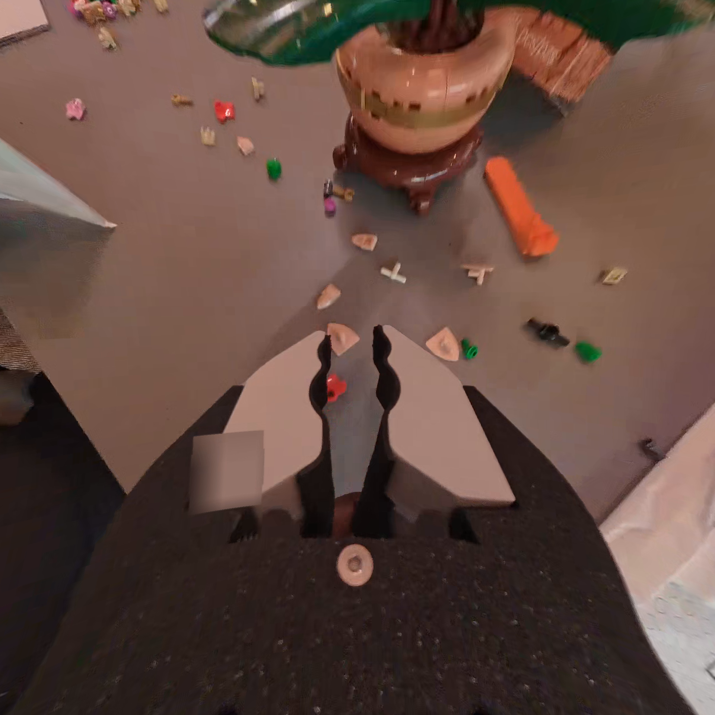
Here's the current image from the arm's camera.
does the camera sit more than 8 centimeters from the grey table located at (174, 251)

yes

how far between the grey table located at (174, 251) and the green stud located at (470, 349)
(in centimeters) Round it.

19 centimeters

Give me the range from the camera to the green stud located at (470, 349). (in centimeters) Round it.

17 centimeters

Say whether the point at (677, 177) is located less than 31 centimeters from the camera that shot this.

yes

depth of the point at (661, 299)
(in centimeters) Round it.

17 centimeters

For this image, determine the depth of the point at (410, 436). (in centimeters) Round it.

8 centimeters

